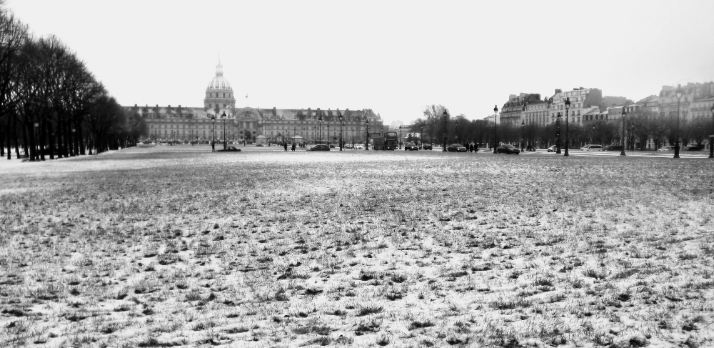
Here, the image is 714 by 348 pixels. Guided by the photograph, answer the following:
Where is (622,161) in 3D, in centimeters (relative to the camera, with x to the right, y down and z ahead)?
(1651, -80, 3741)

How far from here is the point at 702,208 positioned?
11383 millimetres

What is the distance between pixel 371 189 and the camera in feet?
54.5

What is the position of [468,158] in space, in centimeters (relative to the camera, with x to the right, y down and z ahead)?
(804, -109, 4350)

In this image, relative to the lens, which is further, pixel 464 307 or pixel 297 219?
pixel 297 219

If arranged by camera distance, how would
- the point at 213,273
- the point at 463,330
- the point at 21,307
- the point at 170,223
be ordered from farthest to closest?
the point at 170,223, the point at 213,273, the point at 21,307, the point at 463,330

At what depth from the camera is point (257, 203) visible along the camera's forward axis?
13.3 metres

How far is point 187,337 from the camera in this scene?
473 centimetres

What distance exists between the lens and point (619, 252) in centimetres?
739

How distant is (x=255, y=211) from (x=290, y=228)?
2.27 meters

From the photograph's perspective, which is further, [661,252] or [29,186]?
[29,186]

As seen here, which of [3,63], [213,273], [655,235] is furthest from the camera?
[3,63]

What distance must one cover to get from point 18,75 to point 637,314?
1526 inches

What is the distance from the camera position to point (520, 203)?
41.5 feet

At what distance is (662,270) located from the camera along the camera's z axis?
252 inches

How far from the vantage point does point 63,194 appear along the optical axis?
15773 mm

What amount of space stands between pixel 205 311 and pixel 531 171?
69.8ft

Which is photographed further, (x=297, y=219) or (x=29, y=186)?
(x=29, y=186)

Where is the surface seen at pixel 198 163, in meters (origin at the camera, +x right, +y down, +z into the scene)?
(-9.14, -0.57, 34.56)

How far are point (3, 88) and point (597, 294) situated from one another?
35.8 metres

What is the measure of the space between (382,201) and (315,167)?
16840 mm

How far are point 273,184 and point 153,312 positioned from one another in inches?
514

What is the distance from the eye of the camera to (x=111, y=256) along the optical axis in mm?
7797
